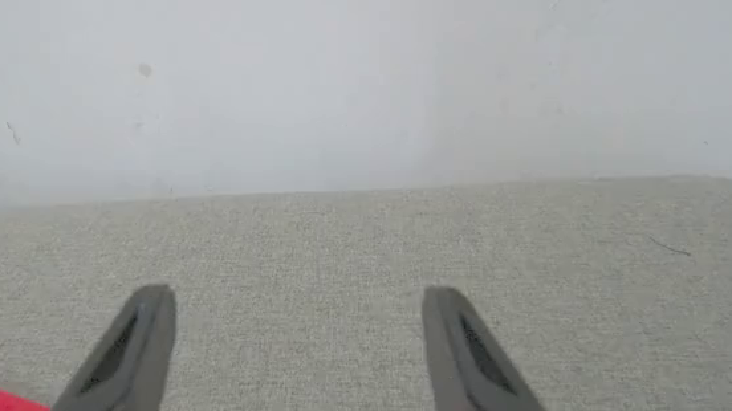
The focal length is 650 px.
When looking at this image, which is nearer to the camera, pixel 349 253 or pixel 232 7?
pixel 349 253

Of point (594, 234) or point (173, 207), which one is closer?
point (594, 234)

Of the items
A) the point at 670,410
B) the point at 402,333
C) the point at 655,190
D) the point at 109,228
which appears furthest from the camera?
the point at 655,190

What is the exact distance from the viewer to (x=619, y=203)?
393mm

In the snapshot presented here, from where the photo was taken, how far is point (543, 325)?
292 millimetres

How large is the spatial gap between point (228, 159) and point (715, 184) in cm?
35.1

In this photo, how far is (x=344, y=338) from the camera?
28.1cm

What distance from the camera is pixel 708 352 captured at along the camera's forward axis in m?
0.28

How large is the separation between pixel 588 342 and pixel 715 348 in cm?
5.3

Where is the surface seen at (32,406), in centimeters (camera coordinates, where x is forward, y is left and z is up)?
(24.0, 13.2, -7.9)

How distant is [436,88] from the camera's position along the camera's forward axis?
0.51m

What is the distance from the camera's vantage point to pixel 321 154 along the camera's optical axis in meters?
0.54

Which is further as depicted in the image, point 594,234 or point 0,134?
point 0,134

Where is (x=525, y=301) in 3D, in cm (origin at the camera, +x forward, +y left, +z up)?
(30.8, -7.4, -4.5)

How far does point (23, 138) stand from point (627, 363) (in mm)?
484

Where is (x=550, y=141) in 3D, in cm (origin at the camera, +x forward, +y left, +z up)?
(53.1, -14.3, 5.0)

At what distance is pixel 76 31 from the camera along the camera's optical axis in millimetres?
480

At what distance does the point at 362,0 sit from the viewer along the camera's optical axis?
0.47 metres

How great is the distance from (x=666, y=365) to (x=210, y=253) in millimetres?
224

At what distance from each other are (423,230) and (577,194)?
0.11 meters

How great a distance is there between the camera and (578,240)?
35.6 centimetres

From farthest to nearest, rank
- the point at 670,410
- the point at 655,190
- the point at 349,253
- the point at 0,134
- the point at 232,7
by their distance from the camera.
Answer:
the point at 0,134
the point at 232,7
the point at 655,190
the point at 349,253
the point at 670,410

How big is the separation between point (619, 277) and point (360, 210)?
0.15m
